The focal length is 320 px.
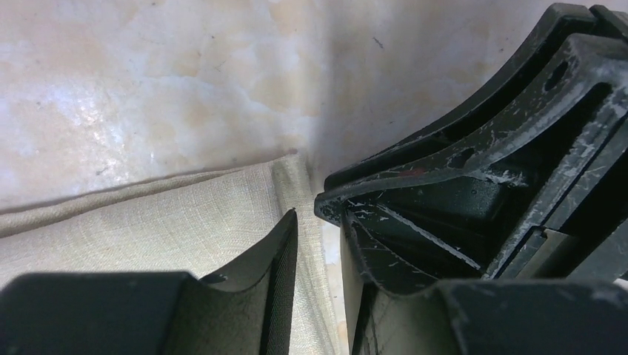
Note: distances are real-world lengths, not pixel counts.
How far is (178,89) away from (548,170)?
0.141 metres

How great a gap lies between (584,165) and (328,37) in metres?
0.108

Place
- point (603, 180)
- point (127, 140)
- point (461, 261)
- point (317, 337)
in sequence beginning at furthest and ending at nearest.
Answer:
point (317, 337)
point (127, 140)
point (461, 261)
point (603, 180)

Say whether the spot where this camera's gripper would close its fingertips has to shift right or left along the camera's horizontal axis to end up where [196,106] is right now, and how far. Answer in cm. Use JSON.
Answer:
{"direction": "left", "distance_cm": 5.6}

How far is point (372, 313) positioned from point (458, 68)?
0.466ft

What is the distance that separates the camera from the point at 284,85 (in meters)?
0.149

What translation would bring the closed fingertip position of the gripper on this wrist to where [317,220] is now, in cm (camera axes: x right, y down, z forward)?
(-0.1, 0.5, 3.3)

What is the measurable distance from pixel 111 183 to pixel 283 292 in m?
0.112

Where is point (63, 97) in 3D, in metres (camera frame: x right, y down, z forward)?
(-0.108, -0.034, 0.133)

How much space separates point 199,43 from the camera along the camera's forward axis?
13.5cm

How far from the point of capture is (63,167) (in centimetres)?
14.5

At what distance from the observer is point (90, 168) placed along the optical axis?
147mm

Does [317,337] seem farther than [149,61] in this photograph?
Yes

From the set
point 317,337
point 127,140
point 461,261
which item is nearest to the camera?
point 461,261

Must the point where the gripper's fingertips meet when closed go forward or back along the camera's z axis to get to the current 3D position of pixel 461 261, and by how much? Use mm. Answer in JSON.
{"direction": "back", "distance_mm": 27}

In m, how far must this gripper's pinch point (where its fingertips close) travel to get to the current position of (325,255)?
0.054

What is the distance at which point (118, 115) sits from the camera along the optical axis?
0.460 feet

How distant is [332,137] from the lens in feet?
0.538

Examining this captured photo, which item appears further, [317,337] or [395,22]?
[317,337]

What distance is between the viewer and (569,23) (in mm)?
96

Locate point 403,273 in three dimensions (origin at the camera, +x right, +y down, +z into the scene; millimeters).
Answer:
(20, 23, 78)

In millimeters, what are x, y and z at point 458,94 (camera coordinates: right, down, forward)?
(73, -44, 168)

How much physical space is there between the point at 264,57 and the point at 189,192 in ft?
0.251

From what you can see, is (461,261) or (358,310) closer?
(358,310)

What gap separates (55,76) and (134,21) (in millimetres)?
40

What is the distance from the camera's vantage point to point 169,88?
140mm

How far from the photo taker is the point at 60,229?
0.511ft
